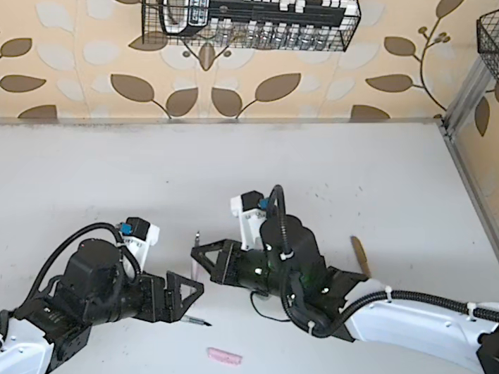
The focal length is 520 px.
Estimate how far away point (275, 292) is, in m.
0.71
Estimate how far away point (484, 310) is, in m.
0.51
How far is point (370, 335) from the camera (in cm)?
62.0
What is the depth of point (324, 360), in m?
0.86
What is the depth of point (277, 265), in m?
0.67
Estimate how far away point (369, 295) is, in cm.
59.3
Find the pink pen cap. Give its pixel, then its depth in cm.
(218, 353), 87.6 cm
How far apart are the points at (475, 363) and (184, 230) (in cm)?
46.1
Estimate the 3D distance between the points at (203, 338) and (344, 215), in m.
0.39
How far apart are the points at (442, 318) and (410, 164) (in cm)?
68.6
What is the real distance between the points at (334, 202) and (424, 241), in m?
0.18
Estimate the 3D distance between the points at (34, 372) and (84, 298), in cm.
10.2
